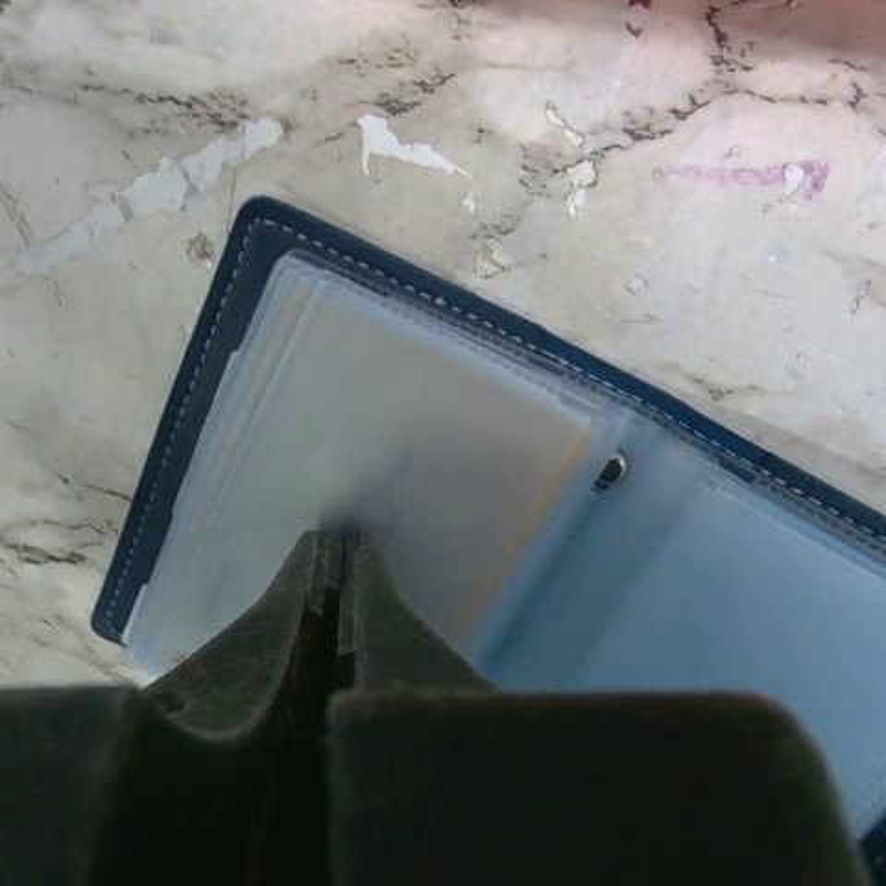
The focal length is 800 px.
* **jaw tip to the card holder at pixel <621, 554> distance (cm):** 5.1
